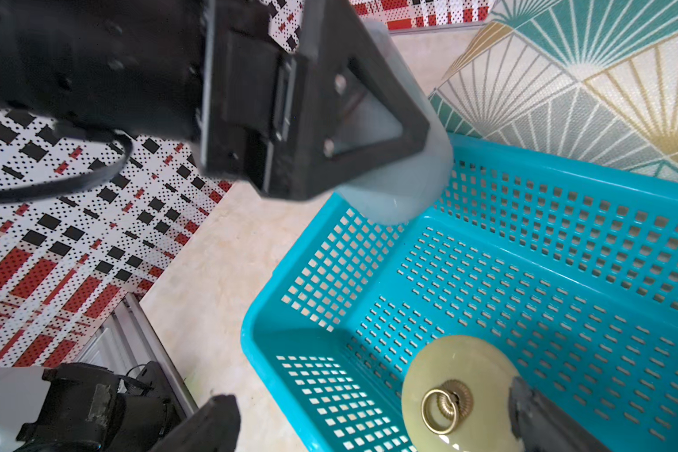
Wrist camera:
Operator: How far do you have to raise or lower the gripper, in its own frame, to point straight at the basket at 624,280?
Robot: down: 4.1 centimetres
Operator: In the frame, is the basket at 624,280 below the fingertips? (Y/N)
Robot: N
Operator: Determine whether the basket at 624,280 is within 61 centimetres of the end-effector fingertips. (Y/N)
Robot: Y
